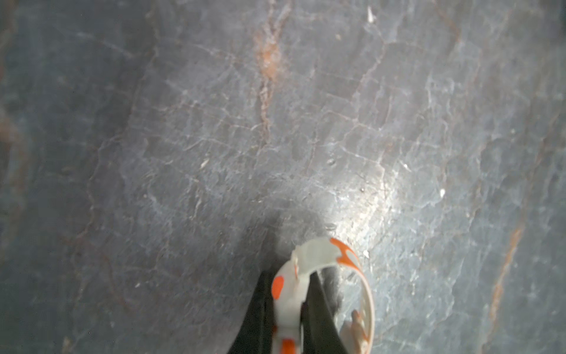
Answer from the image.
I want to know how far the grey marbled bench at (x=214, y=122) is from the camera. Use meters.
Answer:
0.091 meters
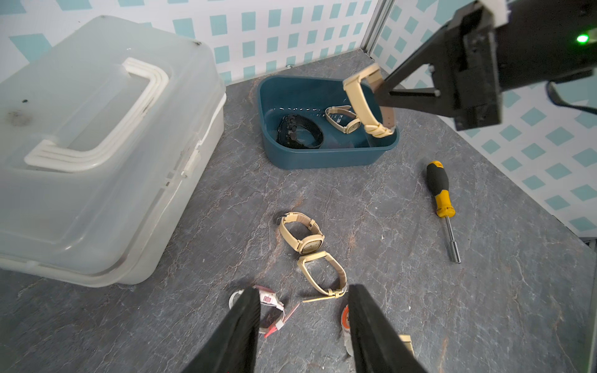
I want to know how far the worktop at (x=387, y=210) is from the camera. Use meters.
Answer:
0.365 meters
